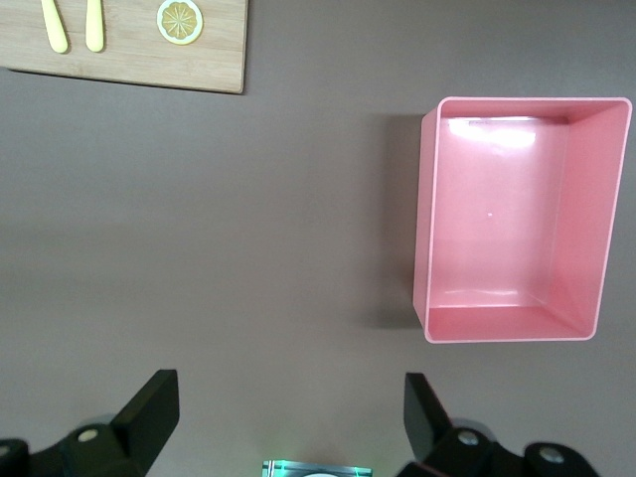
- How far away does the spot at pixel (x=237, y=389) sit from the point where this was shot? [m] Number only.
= 0.646
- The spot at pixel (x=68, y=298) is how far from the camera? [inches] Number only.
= 23.9
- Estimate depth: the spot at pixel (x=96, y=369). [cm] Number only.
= 63.3
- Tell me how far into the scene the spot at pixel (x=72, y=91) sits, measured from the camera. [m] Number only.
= 0.543
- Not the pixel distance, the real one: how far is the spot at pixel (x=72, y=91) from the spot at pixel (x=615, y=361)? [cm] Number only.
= 96.3
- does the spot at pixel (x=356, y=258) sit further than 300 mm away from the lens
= Yes.
